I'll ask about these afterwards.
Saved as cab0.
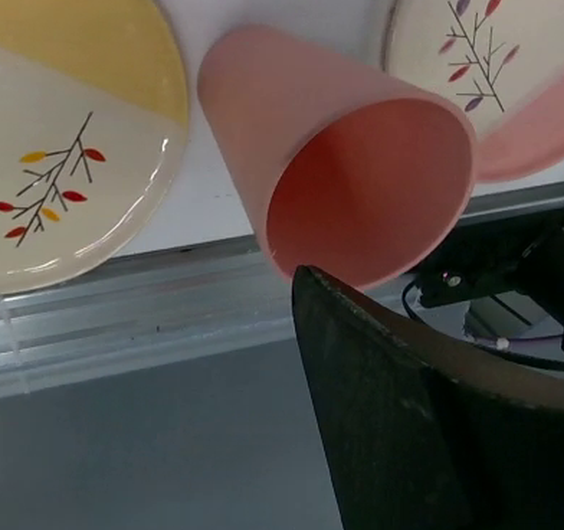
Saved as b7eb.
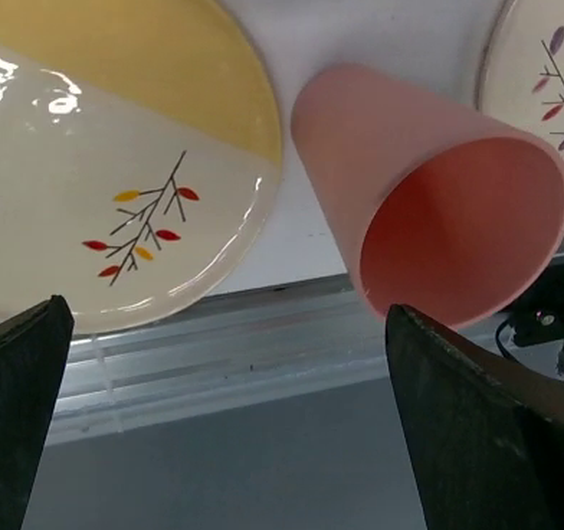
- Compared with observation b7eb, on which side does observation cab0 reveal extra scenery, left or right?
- right
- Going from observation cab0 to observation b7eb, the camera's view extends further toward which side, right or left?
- left
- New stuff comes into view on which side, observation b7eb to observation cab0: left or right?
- right
